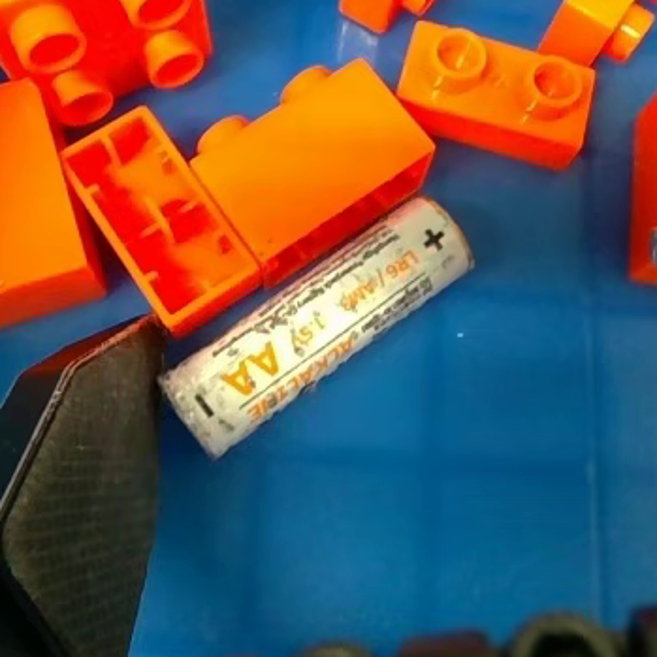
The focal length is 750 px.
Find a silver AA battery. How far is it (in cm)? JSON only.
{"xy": [315, 322], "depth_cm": 10.7}
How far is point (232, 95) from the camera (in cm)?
12.9
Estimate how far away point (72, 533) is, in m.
0.070
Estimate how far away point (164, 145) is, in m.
0.108
